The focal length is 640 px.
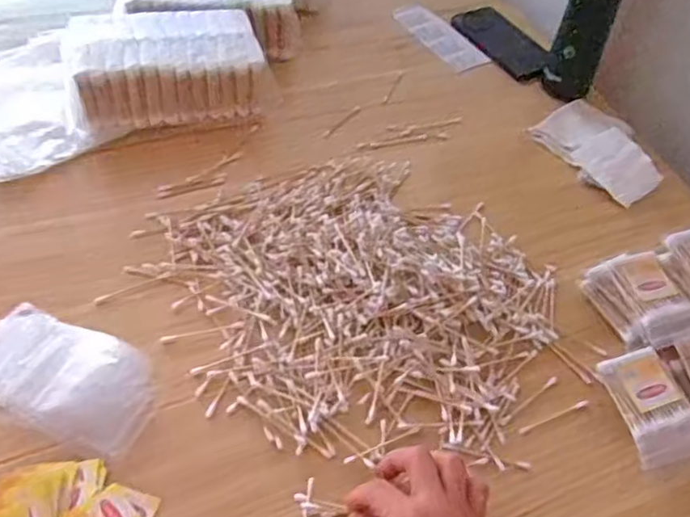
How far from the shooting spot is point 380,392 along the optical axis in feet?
1.671

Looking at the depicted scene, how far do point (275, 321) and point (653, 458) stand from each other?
0.322m

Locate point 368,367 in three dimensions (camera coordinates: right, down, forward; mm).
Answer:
(20, 89, 519)

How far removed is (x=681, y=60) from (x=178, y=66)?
55.9cm

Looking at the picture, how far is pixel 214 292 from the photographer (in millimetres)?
570

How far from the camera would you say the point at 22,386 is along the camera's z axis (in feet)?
1.604

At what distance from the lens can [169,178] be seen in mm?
682

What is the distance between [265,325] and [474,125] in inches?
14.54

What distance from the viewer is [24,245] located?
59.9cm

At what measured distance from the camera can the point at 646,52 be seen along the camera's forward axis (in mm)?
753

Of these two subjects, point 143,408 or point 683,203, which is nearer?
point 143,408

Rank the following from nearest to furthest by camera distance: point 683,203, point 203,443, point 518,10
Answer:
1. point 203,443
2. point 683,203
3. point 518,10

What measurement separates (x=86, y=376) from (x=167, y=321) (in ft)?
0.256

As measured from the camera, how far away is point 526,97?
0.757 meters

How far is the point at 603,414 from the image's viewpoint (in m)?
0.516

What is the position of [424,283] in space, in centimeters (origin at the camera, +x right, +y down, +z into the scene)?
(7.1, 2.3, 55.9)

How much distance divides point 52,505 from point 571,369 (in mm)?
411

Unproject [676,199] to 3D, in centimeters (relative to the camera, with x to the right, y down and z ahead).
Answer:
(35.1, -6.2, 65.4)

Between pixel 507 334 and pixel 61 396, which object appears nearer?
pixel 61 396

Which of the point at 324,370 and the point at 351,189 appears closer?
the point at 324,370

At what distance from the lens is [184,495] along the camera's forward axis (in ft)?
1.508

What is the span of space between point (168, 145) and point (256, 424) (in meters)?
0.361

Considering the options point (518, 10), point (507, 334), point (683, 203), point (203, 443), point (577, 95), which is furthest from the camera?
point (518, 10)
